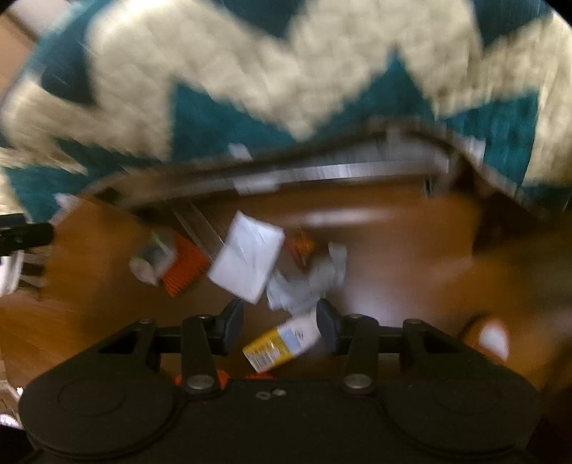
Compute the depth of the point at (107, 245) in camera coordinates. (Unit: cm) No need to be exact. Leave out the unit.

55

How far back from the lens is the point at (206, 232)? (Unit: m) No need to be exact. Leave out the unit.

0.45

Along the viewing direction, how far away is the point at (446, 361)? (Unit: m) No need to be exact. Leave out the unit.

0.06

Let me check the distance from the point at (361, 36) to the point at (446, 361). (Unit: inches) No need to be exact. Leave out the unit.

7

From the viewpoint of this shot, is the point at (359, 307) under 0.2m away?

nope

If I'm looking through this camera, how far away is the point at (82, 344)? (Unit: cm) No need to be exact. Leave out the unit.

53

